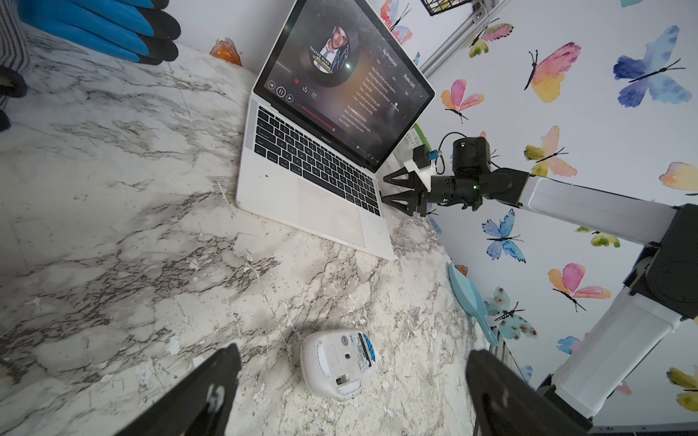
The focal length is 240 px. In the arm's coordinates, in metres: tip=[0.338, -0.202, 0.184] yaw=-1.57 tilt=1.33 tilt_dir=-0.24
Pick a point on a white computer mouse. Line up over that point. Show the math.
White computer mouse: pixel (338, 353)
Going straight down, the gripper lands at: (199, 415)
Offset right in the picture ≈ 0.109 m
Offset up in the picture ≈ 0.057 m
Picture right, in the arm's axes = (cos(yaw), sin(yaw)) = (cos(-1.57), sin(-1.57)) = (0.001, -1.000)
Picture up, in the arm's axes = (-sin(yaw), cos(yaw)) = (1.000, 0.001)
Move = offset right * picture right + offset up * picture up = 0.109 * (0.001, -1.000) + 0.057 * (1.000, 0.001) = (0.057, -0.109) m
New position = tip + move = (0.338, -0.202) + (0.057, -0.109) = (0.395, -0.311) m
Distance to move = sqrt(0.057^2 + (-0.109)^2) = 0.123 m
Already lined up (within 0.02 m)? 0.123 >= 0.02, so no
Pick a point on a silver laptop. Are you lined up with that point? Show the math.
Silver laptop: pixel (343, 93)
Going straight down, the gripper lands at: (199, 415)
Offset right in the picture ≈ 0.032 m
Offset up in the picture ≈ 0.427 m
Picture right, in the arm's axes = (cos(yaw), sin(yaw)) = (cos(-1.57), sin(-1.57)) = (0.001, -1.000)
Picture up, in the arm's axes = (-sin(yaw), cos(yaw)) = (1.000, 0.001)
Move = offset right * picture right + offset up * picture up = 0.032 * (0.001, -1.000) + 0.427 * (1.000, 0.001) = (0.427, -0.032) m
New position = tip + move = (0.338, -0.202) + (0.427, -0.032) = (0.765, -0.234) m
Distance to move = sqrt(0.427^2 + (-0.032)^2) = 0.428 m
Lined up (within 0.02 m)? 0.428 >= 0.02, so no
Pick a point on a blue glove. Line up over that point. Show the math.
Blue glove: pixel (127, 29)
Going straight down, the gripper lands at: (199, 415)
Offset right in the picture ≈ -0.203 m
Offset up in the picture ≈ 0.280 m
Picture right, in the arm's axes = (cos(yaw), sin(yaw)) = (cos(-1.57), sin(-1.57)) = (0.001, -1.000)
Picture up, in the arm's axes = (-sin(yaw), cos(yaw)) = (1.000, 0.001)
Move = offset right * picture right + offset up * picture up = -0.203 * (0.001, -1.000) + 0.280 * (1.000, 0.001) = (0.280, 0.203) m
New position = tip + move = (0.338, -0.202) + (0.280, 0.203) = (0.618, 0.001) m
Distance to move = sqrt(0.280^2 + 0.203^2) = 0.346 m
Already lined up (within 0.02 m)? 0.346 >= 0.02, so no
